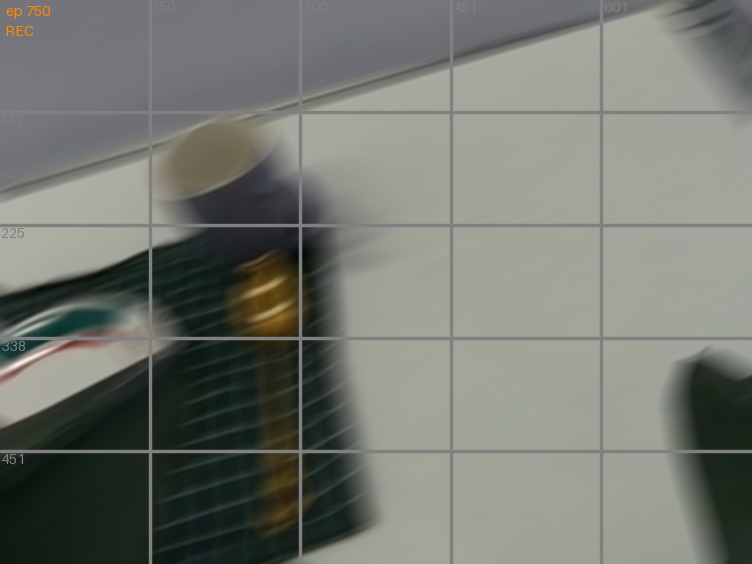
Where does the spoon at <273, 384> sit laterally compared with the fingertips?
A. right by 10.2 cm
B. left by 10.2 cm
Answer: B. left by 10.2 cm
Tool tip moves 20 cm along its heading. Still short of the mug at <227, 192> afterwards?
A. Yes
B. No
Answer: A. Yes
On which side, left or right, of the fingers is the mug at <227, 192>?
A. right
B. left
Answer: B. left
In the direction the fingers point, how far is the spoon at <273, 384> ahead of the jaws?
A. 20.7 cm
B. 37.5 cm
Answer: A. 20.7 cm
